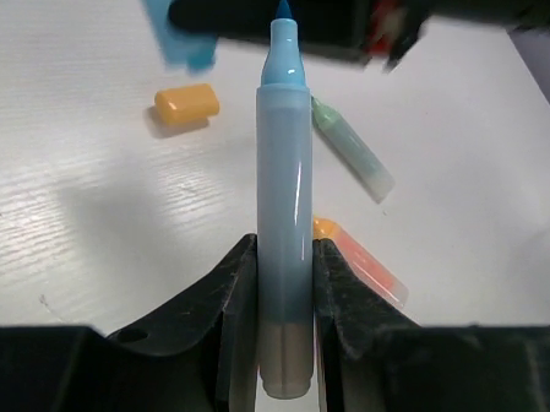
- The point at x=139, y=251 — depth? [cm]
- It's about 27.8 centimetres away.
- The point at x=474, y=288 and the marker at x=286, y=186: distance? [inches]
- Roughly 13.7 inches in a straight line.
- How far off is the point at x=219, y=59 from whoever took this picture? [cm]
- Roughly 36.3 centimetres.
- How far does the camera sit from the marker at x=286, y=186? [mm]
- That's 120 millimetres.
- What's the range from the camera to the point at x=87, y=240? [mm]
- 267 millimetres.
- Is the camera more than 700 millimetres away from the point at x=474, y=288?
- no
